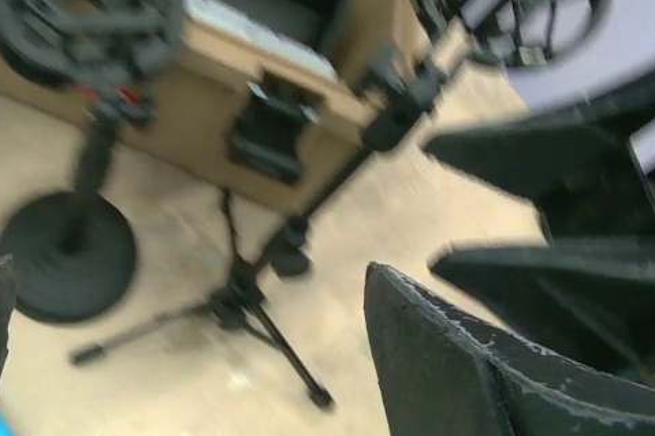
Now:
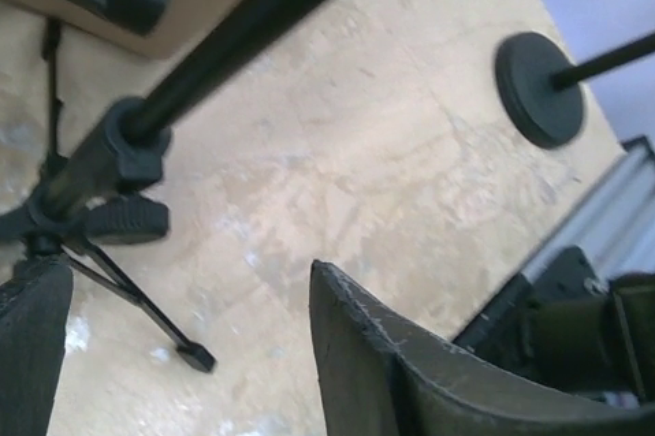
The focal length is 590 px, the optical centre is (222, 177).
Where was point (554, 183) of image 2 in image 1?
hidden
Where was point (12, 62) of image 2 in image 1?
[203, 214]
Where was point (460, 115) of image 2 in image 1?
hidden
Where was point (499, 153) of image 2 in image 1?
hidden
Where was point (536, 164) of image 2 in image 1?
hidden
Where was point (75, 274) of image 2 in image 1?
[243, 340]
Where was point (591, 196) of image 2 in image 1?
hidden
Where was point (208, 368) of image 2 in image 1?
[331, 409]
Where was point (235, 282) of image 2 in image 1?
[345, 356]
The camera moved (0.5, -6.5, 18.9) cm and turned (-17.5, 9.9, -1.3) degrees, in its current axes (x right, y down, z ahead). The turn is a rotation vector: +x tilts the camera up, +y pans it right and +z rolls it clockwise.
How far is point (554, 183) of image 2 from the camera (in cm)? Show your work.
Match in image 1: hidden, so can't triangulate
Depth ≈ 51.0 cm
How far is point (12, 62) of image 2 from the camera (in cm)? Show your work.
Match in image 1: (203, 214)
Lens distortion: small
With the camera's turn undone = (203, 214) rotated by (17.5, -9.9, 1.3) degrees = (98, 28)
Shift in x = 98 − 12 = 86 px
Pixels from centre = 98 − 222 = -124 px
Depth = (focal length × move right − pixels from centre × move ahead) / shift = (590 × 0.5 − (-124) × 18.9) / 86 = (295 − (-2343.6)) / 86 = 2638.6 / 86 = 30.7 cm
